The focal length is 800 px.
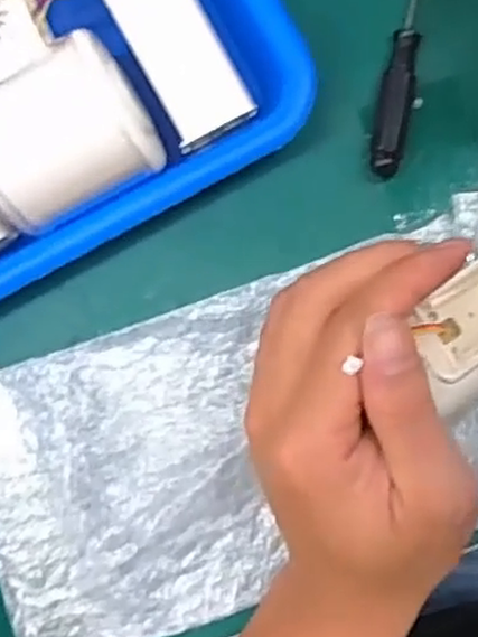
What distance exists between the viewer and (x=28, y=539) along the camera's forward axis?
1.113 ft

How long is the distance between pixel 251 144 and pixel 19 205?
0.089 m

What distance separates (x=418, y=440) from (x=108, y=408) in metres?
0.142

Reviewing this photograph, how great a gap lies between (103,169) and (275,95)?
0.235ft

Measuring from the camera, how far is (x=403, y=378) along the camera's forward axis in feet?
0.775

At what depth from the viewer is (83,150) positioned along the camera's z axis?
0.300 metres

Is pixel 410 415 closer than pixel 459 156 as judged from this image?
Yes

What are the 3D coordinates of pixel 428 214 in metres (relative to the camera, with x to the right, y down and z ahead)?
(0.078, -0.043, 0.324)

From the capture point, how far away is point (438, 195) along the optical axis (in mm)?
325

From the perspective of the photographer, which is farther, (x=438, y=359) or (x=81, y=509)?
(x=81, y=509)

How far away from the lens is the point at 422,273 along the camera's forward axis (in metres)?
0.248

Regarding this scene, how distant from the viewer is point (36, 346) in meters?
0.344

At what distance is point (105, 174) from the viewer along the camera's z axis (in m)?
0.303

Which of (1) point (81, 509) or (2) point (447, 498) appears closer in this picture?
(2) point (447, 498)

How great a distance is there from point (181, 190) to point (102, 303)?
0.063m

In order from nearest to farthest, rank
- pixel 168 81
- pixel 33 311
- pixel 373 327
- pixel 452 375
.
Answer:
pixel 373 327 → pixel 452 375 → pixel 168 81 → pixel 33 311

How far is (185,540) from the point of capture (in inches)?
12.95

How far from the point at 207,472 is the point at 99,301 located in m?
0.085

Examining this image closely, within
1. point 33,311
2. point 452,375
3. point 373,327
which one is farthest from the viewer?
point 33,311

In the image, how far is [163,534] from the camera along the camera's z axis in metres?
0.327

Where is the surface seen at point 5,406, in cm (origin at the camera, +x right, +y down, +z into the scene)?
(-9.5, 3.6, 34.0)

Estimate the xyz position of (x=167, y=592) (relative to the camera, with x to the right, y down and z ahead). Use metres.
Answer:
(-0.028, 0.110, 0.329)

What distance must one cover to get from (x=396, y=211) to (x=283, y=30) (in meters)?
0.086
